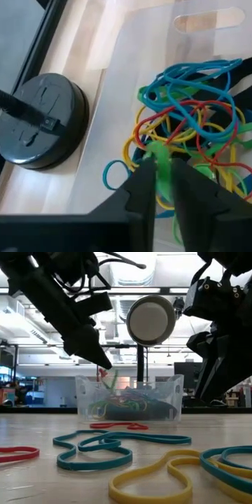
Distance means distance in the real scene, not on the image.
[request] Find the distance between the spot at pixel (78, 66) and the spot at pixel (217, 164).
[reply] 252 millimeters
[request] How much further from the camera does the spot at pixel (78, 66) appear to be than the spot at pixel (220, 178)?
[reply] 178 millimeters
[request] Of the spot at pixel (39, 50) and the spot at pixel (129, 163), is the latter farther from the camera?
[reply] no
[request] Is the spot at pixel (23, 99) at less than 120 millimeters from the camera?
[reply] no
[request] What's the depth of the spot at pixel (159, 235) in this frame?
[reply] 196 millimeters
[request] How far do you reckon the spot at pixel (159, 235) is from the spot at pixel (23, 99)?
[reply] 239 millimeters
